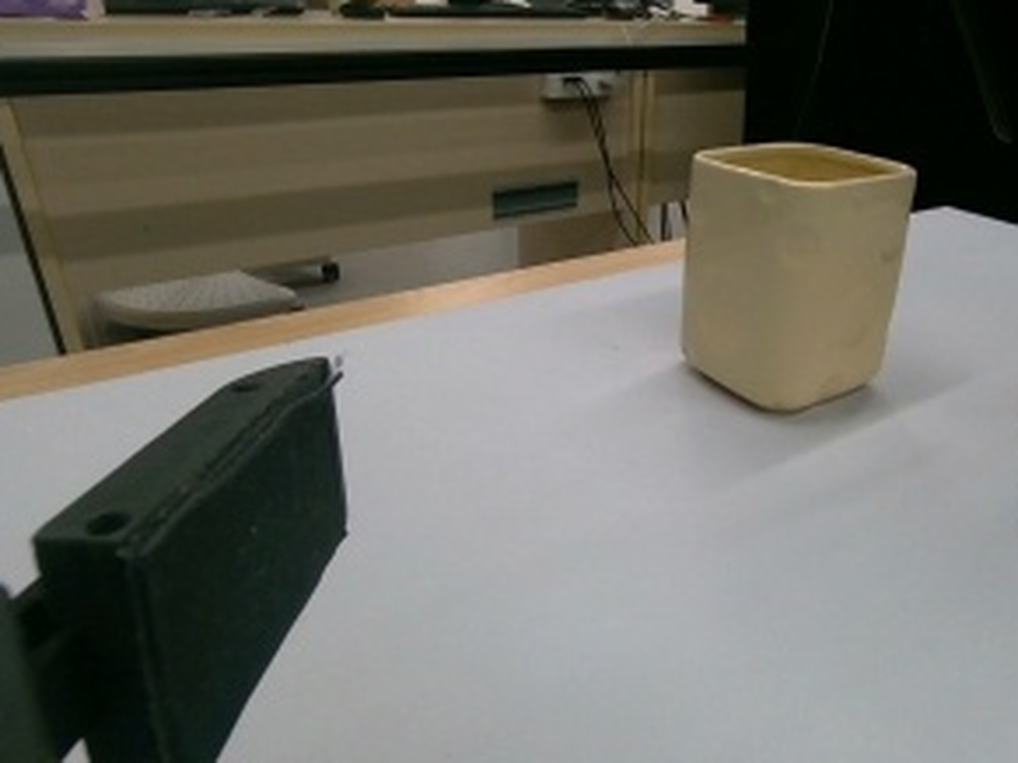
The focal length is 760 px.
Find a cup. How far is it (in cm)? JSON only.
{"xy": [799, 229], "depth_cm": 31.6}
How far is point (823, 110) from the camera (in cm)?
141.2
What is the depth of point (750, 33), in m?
1.564
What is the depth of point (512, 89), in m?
1.511
